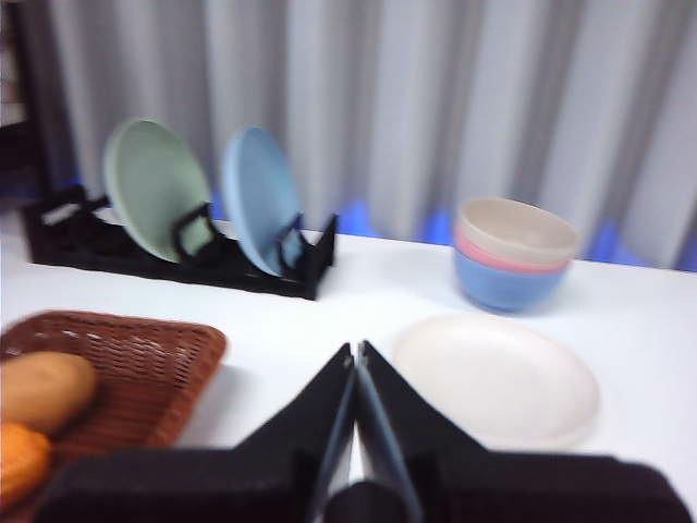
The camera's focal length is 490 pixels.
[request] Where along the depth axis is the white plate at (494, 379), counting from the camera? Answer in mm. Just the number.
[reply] 503
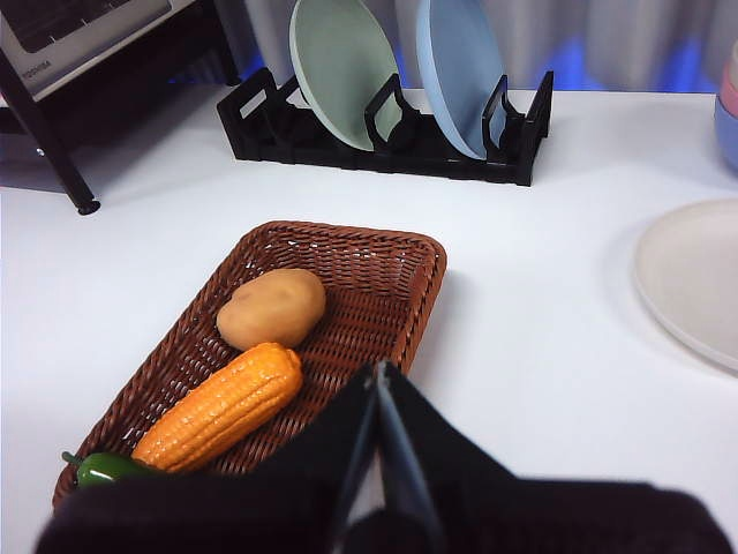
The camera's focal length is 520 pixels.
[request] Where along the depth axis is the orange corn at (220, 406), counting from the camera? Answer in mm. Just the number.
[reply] 359
